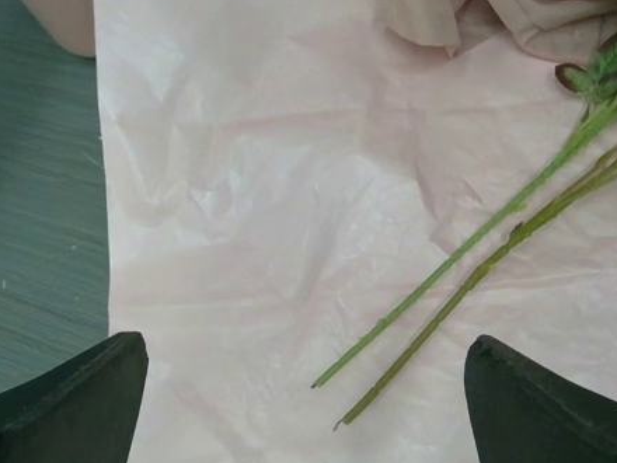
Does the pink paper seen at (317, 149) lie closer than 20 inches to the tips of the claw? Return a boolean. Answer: True
